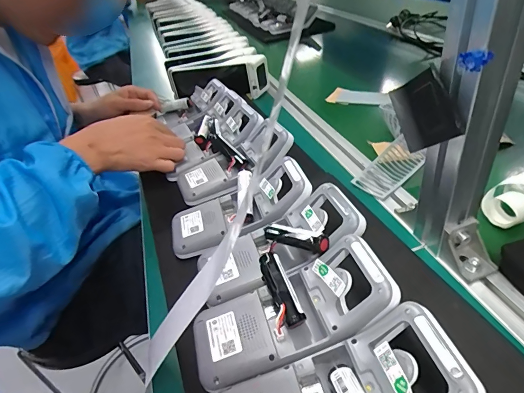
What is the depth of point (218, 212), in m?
0.402
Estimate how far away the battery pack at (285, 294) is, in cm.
30.9
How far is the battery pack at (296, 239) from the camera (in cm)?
34.5
